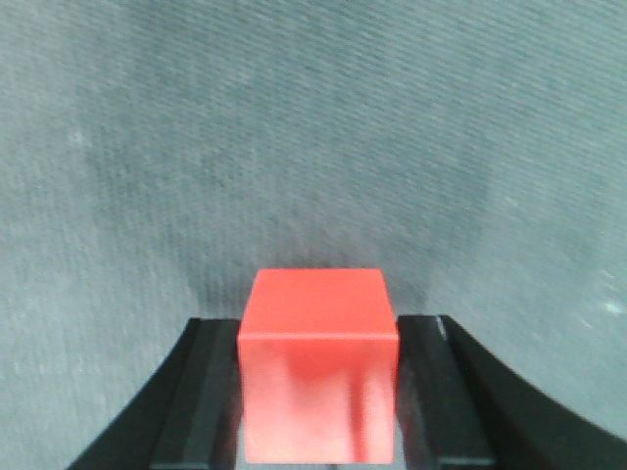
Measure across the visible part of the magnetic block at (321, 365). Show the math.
True size ≈ 3.3 cm
Edge pixels: (240, 365), (396, 365)
Size in pixels = 396 - 240 = 156 px
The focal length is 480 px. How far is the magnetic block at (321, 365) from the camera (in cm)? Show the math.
Distance = focal length * true size / size in pixels = 480 * 3.3 / 156 = 10.2 cm
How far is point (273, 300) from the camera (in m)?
0.115
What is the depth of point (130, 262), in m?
0.132
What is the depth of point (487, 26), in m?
0.111
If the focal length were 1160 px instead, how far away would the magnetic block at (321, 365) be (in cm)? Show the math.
Distance = focal length * true size / size in pixels = 1160 * 3.3 / 156 = 24.5 cm
